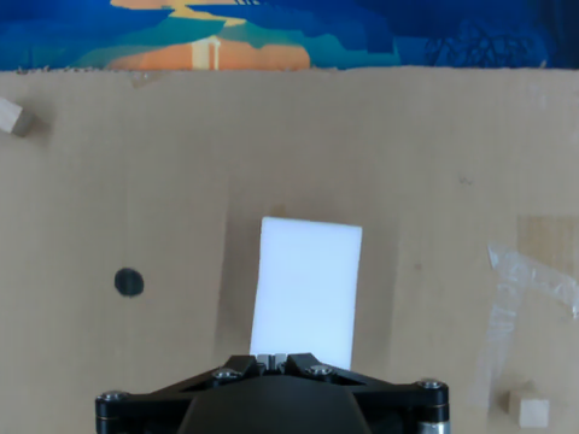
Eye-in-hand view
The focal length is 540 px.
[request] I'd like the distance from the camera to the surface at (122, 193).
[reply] Approximately 40.5 centimetres.
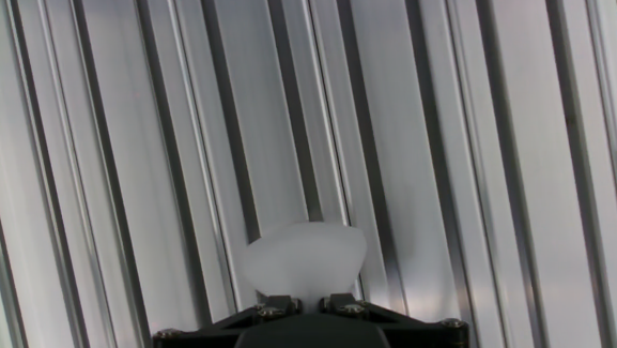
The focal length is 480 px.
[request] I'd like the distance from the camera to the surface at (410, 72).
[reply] Approximately 28.8 centimetres.
